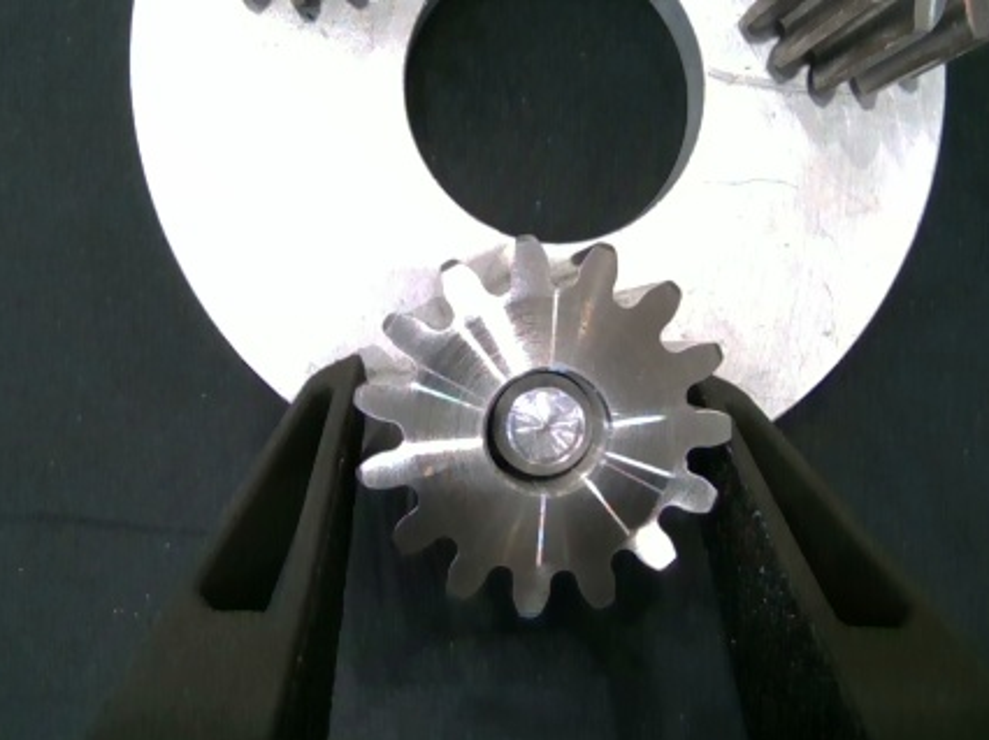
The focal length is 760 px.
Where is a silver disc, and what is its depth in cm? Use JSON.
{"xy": [314, 228], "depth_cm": 12.1}
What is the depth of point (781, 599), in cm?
8.4
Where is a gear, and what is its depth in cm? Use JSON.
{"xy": [553, 427], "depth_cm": 10.0}
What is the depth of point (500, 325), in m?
0.10
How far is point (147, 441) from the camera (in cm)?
13.2
